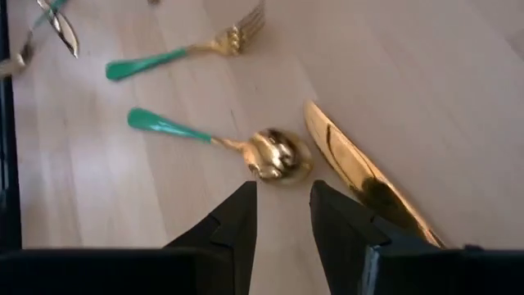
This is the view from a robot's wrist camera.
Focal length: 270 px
Query: If I poke the teal handle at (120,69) on its left side, will it slide toward the centre of the photo?
Result: Yes
Query: Were the photo reflected across its horizontal midline, where would the teal handle end up, right or left?
Result: Left
